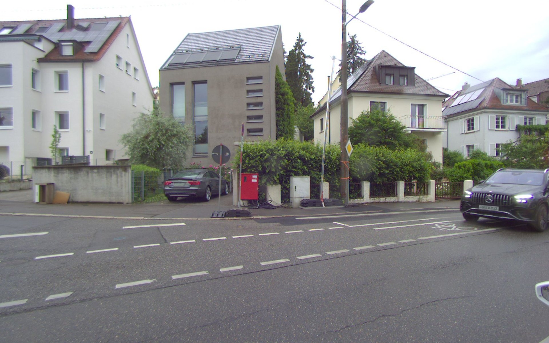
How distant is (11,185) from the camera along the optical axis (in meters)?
14.5

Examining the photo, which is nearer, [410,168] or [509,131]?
[410,168]

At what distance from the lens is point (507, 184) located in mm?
8459

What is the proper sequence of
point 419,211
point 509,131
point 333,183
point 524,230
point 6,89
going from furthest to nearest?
point 509,131
point 6,89
point 333,183
point 419,211
point 524,230

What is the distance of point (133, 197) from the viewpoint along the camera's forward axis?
12.7m

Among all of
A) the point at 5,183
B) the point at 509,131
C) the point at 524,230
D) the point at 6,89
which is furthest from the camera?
the point at 509,131

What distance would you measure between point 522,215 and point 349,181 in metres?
6.48

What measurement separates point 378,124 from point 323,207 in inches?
390

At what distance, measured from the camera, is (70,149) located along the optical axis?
21.9 metres

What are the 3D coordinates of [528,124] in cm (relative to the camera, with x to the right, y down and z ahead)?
(2773, -523, 3098)

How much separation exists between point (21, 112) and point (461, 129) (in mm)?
42822

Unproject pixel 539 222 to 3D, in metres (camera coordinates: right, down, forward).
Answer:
(7.70, 1.36, 8.24)

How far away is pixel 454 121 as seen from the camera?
114 ft

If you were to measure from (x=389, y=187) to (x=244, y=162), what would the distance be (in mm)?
8088

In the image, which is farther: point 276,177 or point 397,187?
point 397,187

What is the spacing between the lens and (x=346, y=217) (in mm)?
9241

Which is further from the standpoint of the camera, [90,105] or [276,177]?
[90,105]

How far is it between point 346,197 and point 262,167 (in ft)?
13.8

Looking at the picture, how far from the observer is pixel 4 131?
67.4 feet

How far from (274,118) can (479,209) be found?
47.0ft

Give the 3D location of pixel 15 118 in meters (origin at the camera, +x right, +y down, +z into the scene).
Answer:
(-19.02, -3.88, 20.46)

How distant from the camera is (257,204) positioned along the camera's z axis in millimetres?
10788

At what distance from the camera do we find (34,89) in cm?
2158
